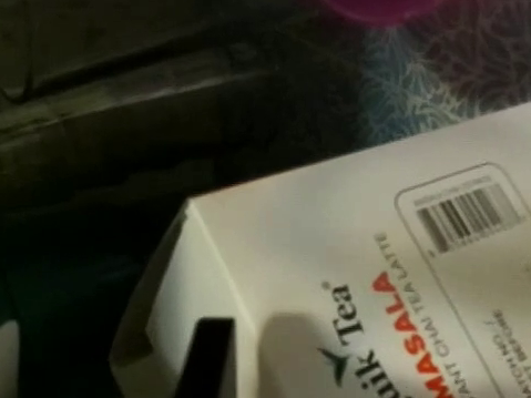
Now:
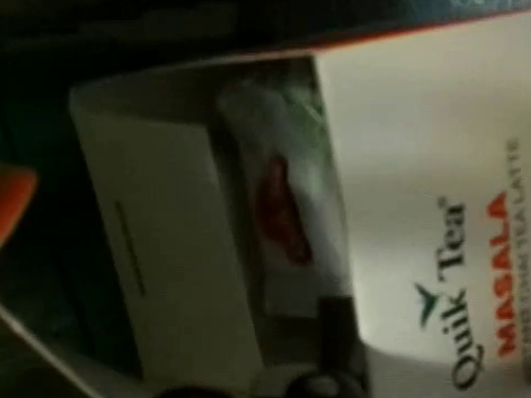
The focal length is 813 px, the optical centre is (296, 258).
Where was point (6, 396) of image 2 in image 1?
out of view
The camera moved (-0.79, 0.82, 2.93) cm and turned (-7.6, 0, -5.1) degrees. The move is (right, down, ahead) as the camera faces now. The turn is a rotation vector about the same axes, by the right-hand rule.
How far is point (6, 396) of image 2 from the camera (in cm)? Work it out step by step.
Match in image 1: out of view, so can't triangulate
Depth by eye ≈ 30.0 cm
